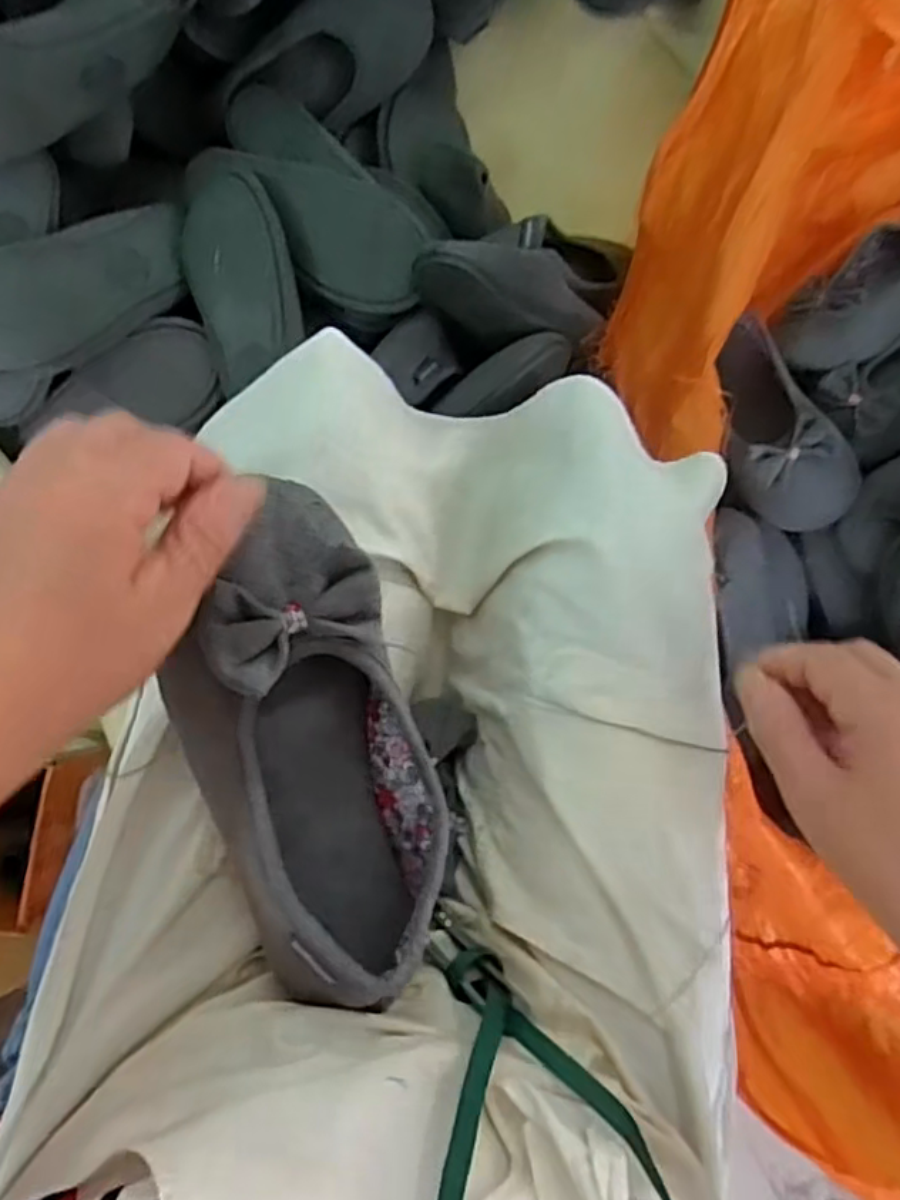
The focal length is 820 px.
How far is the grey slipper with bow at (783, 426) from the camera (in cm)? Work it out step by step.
Edges: (721, 351), (841, 518)
True size ≈ 19.0 cm
Apparent size = √((841 − 721)² + (518 − 351)²) = 206 px
Distance = focal length × true size / apparent size = 820 × 19.0 / 206 = 75.6 cm
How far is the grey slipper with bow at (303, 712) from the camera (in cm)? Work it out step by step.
Edges: (242, 538), (386, 1006)
True size ≈ 20.7 cm
Apparent size = √((386 − 242)² + (1006 − 538)²) = 490 px
Distance = focal length × true size / apparent size = 820 × 20.7 / 490 = 34.6 cm
